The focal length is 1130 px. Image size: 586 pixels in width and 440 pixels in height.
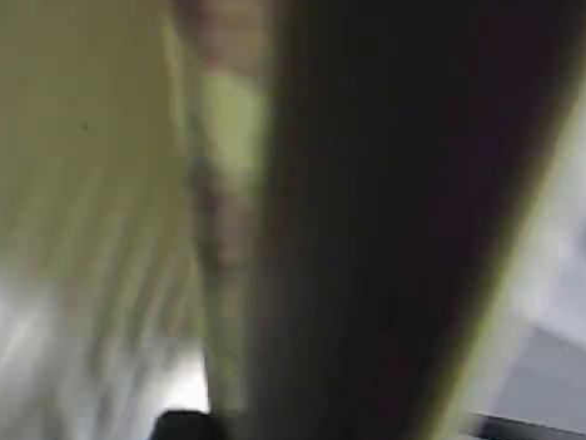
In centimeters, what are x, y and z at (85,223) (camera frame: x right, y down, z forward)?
(-3.9, 0.1, 20.8)

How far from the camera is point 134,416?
0.250 meters

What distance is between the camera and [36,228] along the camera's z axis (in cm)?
18.9

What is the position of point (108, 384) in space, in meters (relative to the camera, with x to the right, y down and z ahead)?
(-0.038, 0.034, 0.231)

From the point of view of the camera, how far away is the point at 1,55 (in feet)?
0.555

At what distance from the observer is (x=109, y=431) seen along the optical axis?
9.33 inches

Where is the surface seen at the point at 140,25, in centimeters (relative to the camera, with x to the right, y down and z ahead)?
(-3.0, -3.8, 22.0)

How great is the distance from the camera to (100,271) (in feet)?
0.719

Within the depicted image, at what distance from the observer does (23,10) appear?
17.3 cm

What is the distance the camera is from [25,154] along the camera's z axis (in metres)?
0.181

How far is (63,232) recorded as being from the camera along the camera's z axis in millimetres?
200

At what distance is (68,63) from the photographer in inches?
7.50
